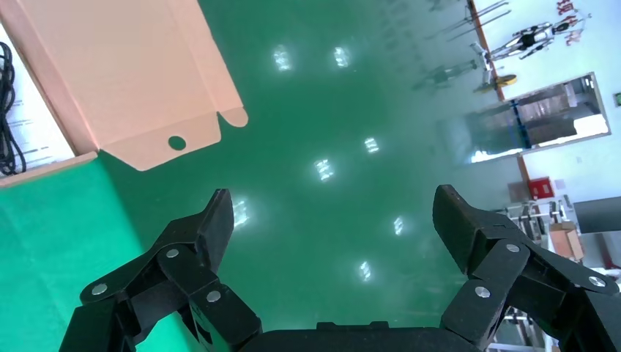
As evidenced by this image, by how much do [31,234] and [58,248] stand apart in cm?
3.0

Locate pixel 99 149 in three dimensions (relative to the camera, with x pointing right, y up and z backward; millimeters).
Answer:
(-251, 35, -372)

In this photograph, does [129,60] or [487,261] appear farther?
[129,60]

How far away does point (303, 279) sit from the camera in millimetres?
663

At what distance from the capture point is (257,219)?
60.8 cm

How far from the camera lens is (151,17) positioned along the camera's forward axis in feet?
1.467

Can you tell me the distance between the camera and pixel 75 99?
36.0 centimetres

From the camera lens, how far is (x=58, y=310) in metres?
0.353

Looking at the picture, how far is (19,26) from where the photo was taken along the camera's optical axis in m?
0.353

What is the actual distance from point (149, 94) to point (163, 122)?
0.039 m

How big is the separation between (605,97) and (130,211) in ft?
19.846

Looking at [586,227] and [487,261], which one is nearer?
[487,261]

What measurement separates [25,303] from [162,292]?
1.196 ft

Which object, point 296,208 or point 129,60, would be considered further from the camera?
point 296,208

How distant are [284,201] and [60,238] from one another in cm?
38.9

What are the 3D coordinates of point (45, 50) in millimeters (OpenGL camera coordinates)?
(-297, 144, -351)

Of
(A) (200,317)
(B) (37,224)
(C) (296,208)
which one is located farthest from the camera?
(C) (296,208)

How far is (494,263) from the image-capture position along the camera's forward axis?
0.091m

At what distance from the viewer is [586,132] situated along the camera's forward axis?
15.060 ft

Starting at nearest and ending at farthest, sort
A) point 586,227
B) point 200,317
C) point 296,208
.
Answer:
point 200,317 < point 296,208 < point 586,227

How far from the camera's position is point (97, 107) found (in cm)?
37.4

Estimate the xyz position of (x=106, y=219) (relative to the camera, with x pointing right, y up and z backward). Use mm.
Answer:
(-267, -52, -410)

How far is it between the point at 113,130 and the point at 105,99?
3.9 centimetres
